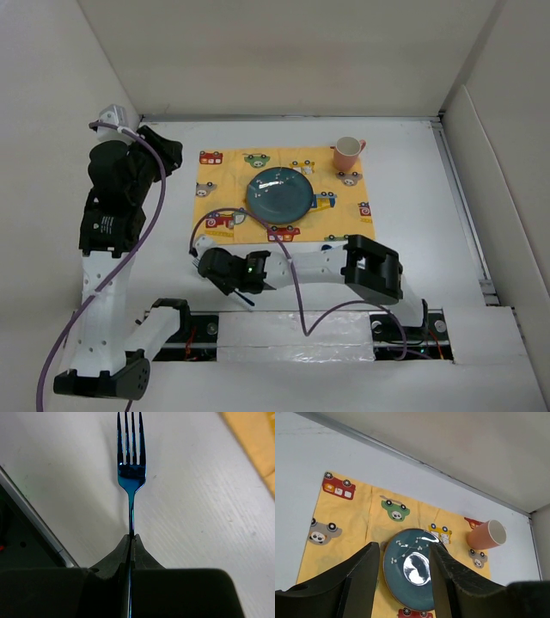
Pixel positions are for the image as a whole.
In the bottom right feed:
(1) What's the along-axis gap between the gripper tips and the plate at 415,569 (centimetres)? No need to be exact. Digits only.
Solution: 18
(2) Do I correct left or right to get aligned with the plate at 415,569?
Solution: right
